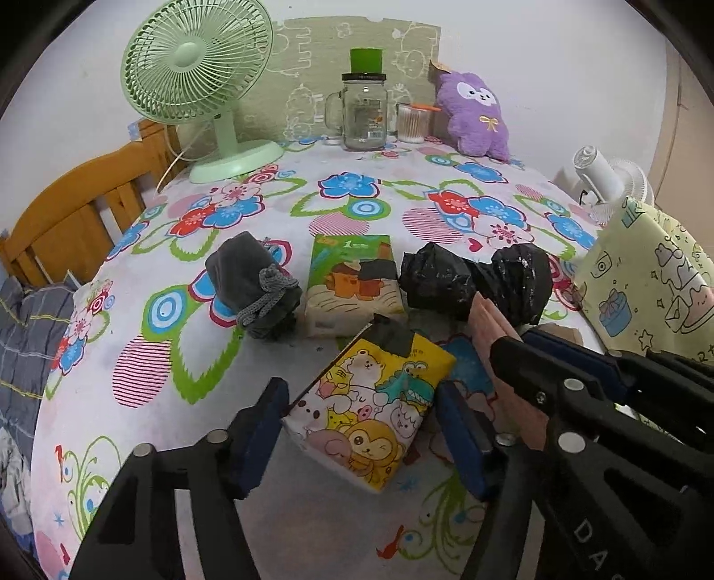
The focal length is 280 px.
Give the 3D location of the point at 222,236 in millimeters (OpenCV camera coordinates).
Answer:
(-132, -72, 234)

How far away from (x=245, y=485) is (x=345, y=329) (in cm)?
9.9

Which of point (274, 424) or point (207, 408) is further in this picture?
point (207, 408)

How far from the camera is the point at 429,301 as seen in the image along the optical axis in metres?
0.149

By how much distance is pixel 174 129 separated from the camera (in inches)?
14.75

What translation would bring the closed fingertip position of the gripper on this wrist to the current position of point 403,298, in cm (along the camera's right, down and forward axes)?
(2.4, -4.2, 2.0)

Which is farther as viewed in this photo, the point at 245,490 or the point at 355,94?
the point at 355,94

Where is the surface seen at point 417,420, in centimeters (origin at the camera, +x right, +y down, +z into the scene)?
(2.3, 4.3, 10.2)

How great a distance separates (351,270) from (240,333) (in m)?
0.079

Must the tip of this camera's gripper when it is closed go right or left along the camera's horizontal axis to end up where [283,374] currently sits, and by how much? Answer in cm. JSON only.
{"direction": "left", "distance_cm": 4.2}

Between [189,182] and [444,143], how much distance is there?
1.593 feet

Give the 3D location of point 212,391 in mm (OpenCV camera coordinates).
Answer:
(-83, 44, 134)

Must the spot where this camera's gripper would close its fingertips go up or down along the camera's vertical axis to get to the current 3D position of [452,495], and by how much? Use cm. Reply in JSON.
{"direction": "down", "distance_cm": 4.8}

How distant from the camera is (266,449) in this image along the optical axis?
81 mm

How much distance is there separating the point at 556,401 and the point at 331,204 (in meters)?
0.262

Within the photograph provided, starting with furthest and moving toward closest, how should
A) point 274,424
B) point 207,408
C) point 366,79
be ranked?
point 366,79
point 207,408
point 274,424

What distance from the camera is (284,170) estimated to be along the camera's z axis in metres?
0.350

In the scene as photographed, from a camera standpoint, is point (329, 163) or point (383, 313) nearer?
point (383, 313)

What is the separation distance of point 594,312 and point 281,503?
0.237 m

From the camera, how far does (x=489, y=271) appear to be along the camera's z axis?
0.148 metres

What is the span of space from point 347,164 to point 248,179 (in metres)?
0.143

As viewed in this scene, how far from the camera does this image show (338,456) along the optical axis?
89 mm

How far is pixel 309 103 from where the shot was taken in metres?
0.429

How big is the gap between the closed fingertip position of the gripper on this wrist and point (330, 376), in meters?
0.025

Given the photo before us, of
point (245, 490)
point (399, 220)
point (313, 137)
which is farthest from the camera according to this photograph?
point (313, 137)

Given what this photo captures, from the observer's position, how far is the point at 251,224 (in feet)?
0.810

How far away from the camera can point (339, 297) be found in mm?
145
